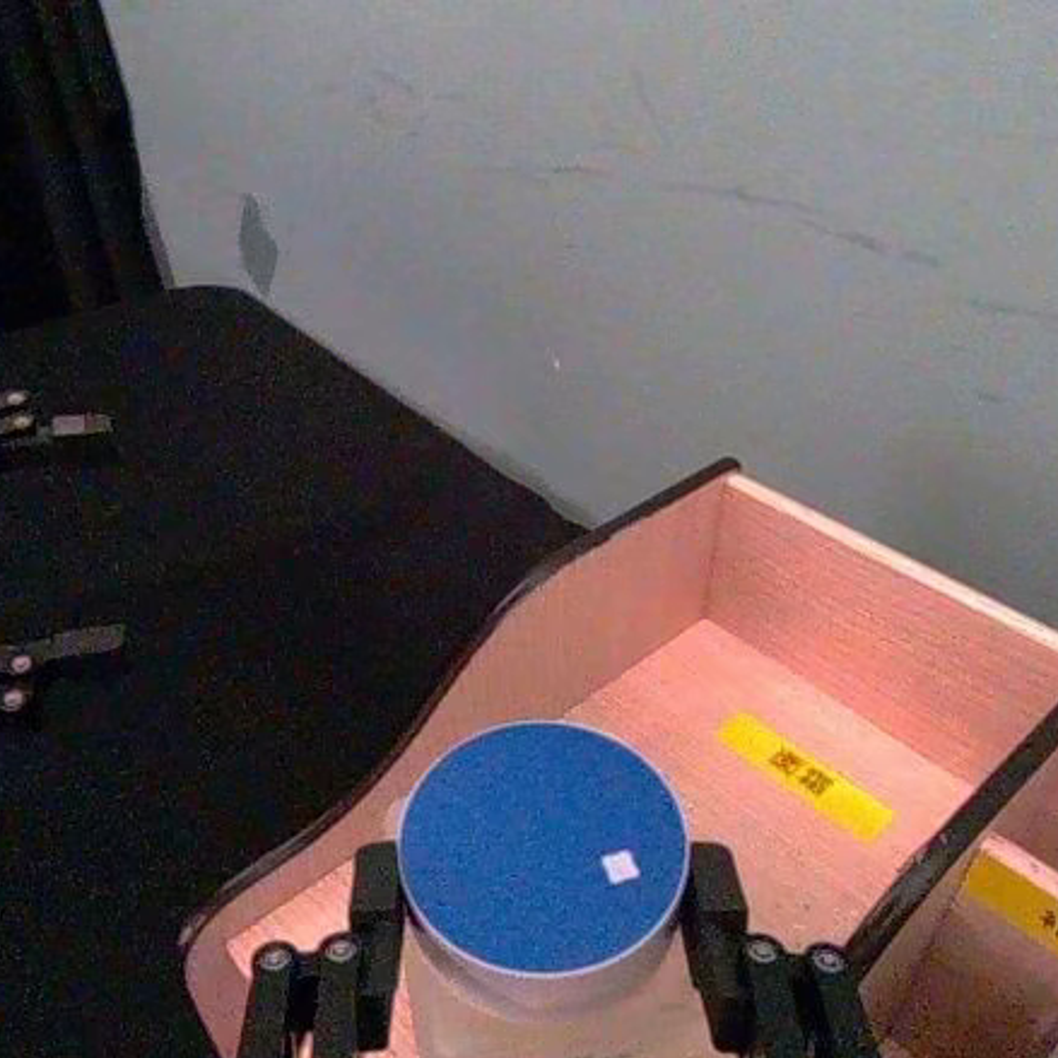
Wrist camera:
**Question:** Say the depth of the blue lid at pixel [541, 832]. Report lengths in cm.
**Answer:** 14.8 cm

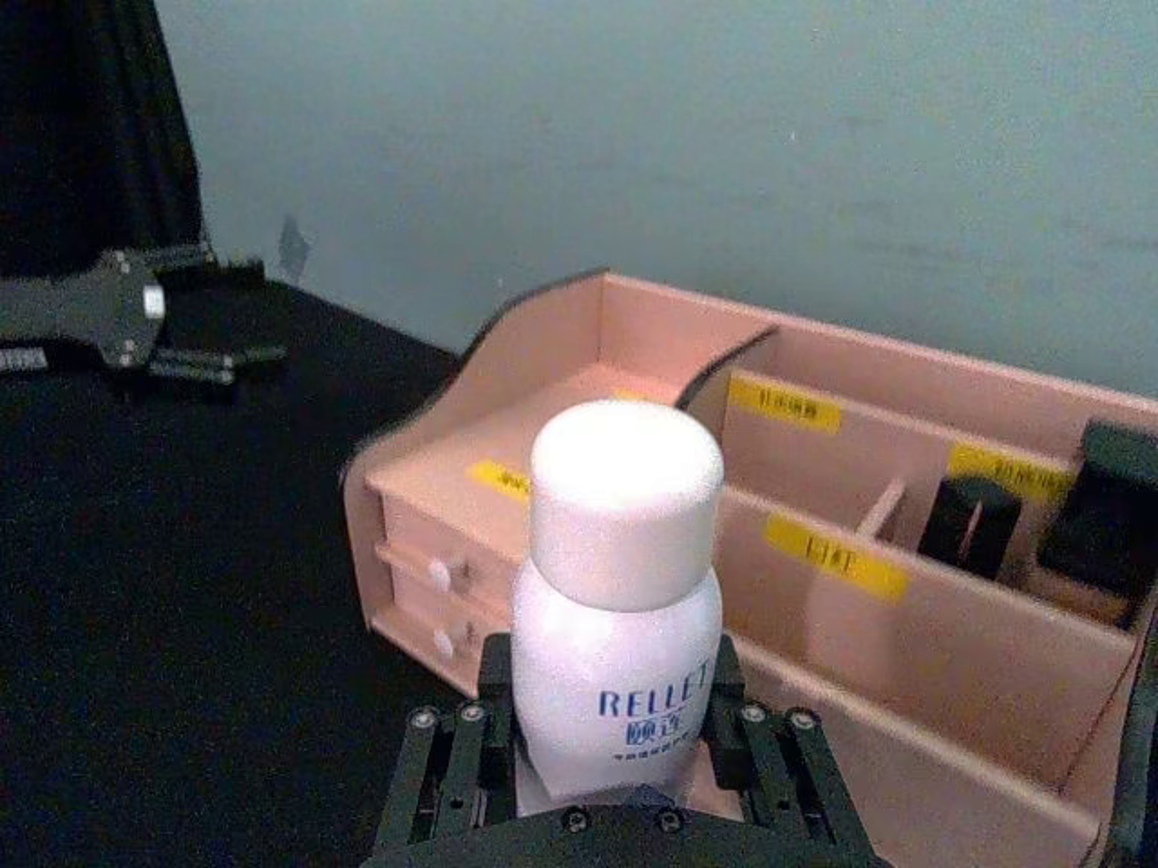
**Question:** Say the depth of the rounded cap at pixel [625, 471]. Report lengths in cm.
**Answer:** 11.3 cm

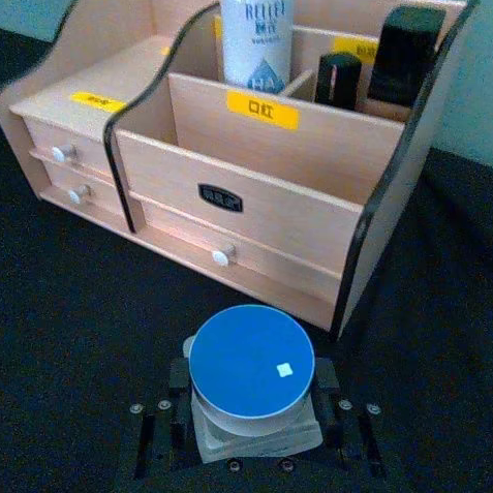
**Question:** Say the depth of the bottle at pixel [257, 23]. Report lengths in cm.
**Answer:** 23.3 cm

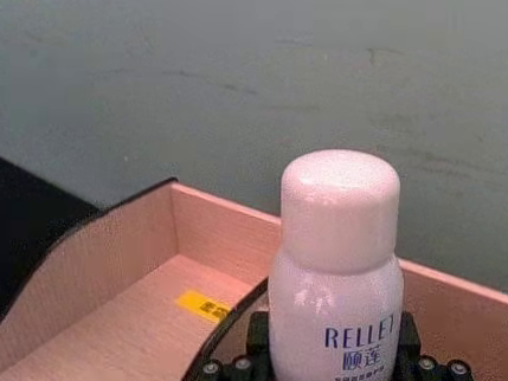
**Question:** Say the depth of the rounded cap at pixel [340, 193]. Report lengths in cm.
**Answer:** 11.5 cm

